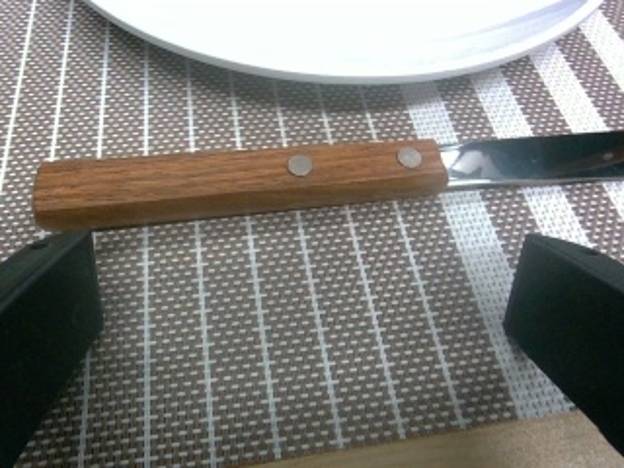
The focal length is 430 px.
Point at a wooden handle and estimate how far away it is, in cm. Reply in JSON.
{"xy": [116, 192], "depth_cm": 9.4}
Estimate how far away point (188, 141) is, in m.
0.116
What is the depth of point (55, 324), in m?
0.071
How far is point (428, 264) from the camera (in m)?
0.101
